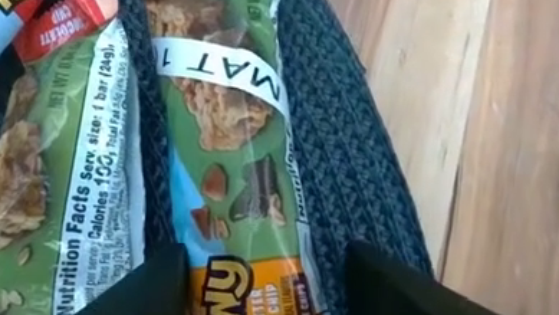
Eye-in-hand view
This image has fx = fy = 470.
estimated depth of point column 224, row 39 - 0.103 meters
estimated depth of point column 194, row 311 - 0.090 meters
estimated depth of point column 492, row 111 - 0.128 meters
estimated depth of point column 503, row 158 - 0.124 meters
